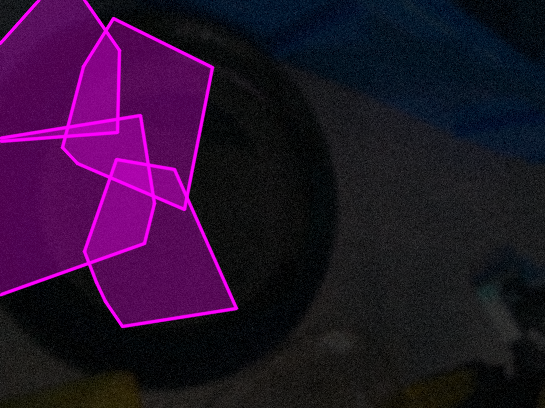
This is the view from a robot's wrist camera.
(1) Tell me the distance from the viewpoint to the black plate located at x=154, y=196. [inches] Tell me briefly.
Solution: Somewhere near 7.7 inches.
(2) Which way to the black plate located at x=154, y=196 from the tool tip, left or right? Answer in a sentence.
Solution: It's left for the black plate located at x=154, y=196.
